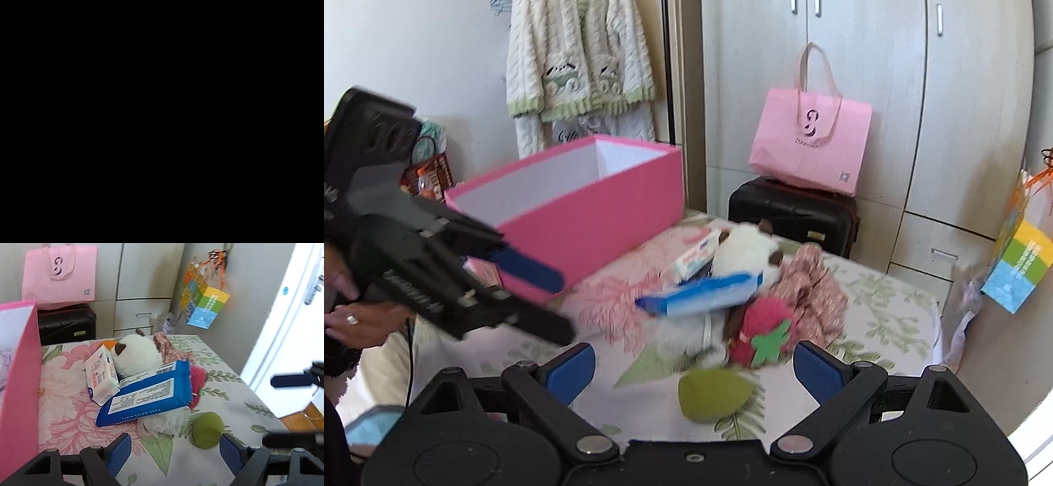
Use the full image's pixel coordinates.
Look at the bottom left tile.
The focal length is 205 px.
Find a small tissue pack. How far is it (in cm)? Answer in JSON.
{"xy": [102, 376], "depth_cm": 26.3}
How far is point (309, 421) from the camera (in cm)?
134.4
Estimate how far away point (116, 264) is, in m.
0.818
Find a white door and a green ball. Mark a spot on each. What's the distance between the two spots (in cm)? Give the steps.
White door: at (315, 302), depth ≈ 62.3 cm
Green ball: at (208, 430), depth ≈ 24.5 cm
Gap across the image ≈ 67.1 cm
Depth gap = 62.3 - 24.5 = 37.8 cm
Distance = √(gap across the image² + depth gap²) = √(67.1² + 37.8²) = 77.0 cm
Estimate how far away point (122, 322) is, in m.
1.072
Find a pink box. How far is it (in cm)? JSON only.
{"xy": [18, 390], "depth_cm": 15.7}
